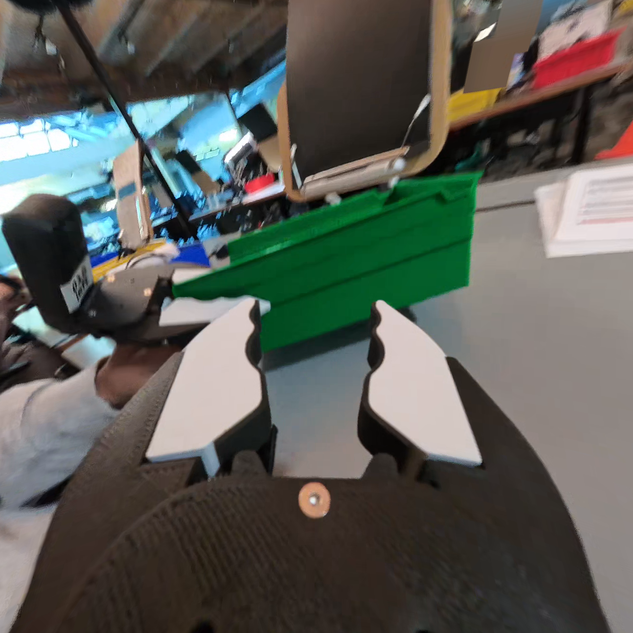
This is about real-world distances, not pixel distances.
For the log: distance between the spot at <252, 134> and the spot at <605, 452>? 98.9 inches
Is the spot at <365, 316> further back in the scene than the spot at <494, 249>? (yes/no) No
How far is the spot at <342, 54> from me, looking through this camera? 18.4 inches
